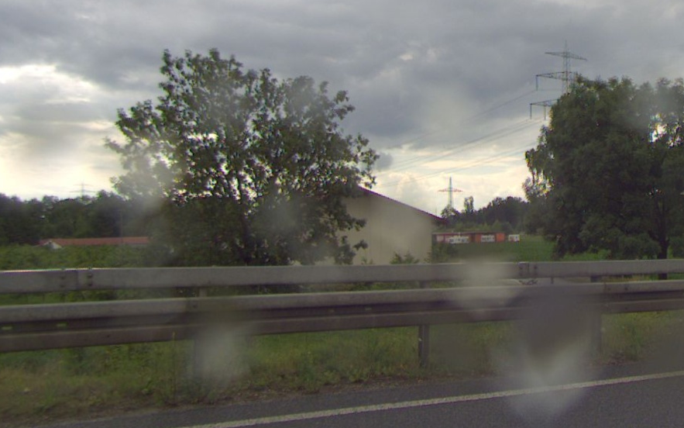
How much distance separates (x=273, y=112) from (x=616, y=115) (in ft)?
50.5

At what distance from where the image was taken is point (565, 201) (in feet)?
112

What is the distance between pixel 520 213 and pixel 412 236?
35.9 m

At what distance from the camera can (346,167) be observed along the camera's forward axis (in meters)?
26.3

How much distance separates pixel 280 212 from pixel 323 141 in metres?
2.66

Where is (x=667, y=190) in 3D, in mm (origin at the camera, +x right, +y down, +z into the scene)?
(14099, -963, 31393)

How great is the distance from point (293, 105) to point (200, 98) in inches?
119

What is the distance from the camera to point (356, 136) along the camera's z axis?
2643cm

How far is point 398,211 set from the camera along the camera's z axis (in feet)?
240

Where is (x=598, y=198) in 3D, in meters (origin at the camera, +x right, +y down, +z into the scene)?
(11.33, -0.66, 32.52)

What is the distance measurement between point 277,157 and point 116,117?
5383 mm

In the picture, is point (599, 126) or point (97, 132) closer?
point (97, 132)

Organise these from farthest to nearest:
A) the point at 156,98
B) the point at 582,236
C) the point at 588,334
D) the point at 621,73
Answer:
1. the point at 621,73
2. the point at 582,236
3. the point at 156,98
4. the point at 588,334

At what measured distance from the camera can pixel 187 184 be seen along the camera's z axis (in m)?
27.5

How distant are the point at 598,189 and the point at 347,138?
1730 cm

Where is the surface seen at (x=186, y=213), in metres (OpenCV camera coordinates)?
(-5.16, -0.04, 27.35)

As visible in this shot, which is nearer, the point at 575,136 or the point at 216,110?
the point at 216,110

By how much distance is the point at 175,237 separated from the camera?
101 ft

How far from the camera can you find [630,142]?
31.8 m

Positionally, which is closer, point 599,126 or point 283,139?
point 283,139

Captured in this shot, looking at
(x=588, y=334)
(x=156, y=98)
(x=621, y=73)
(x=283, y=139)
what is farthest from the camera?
(x=621, y=73)

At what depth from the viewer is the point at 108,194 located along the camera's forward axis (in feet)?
95.9

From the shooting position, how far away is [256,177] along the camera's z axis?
98.2 ft
